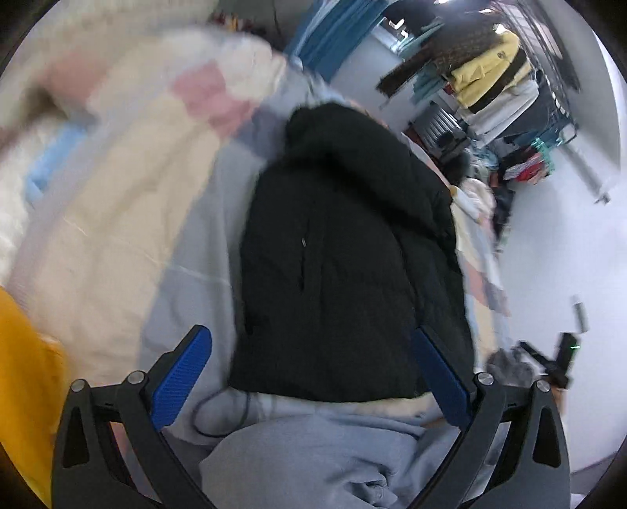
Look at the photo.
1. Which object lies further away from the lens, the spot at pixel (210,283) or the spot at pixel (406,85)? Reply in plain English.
My answer is the spot at pixel (406,85).
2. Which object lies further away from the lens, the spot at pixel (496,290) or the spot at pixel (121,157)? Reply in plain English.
My answer is the spot at pixel (496,290).
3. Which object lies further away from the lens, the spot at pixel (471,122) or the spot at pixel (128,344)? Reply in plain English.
My answer is the spot at pixel (471,122).
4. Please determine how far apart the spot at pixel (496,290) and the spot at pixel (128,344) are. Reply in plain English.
Around 134.5 centimeters, point to point.
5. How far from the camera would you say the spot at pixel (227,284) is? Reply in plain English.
25.5 centimeters from the camera.
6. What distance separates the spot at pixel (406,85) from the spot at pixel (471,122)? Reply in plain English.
Around 86.4 centimeters.
